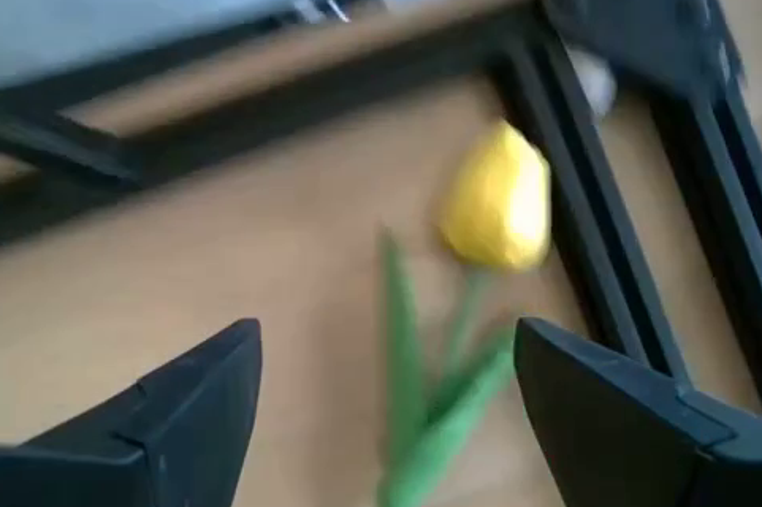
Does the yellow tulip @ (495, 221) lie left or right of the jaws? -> right
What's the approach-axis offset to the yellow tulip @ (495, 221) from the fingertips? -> ~8.4cm
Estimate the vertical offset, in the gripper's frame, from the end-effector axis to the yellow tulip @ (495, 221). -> up: 0.2cm
